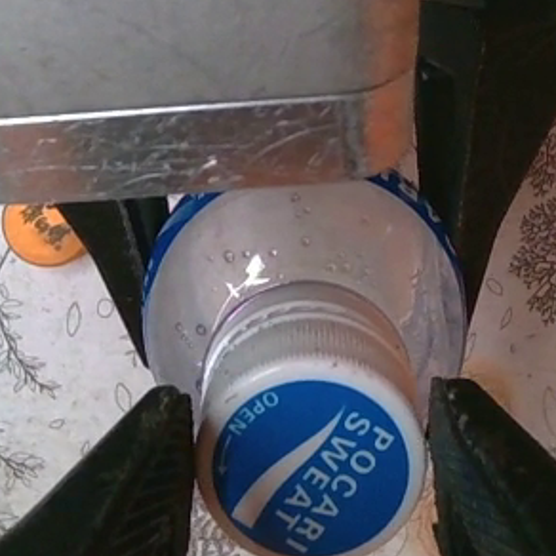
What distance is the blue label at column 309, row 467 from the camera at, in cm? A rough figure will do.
~9 cm

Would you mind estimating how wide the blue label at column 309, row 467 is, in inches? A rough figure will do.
~1 in

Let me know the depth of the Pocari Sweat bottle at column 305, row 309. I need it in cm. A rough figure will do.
~10 cm

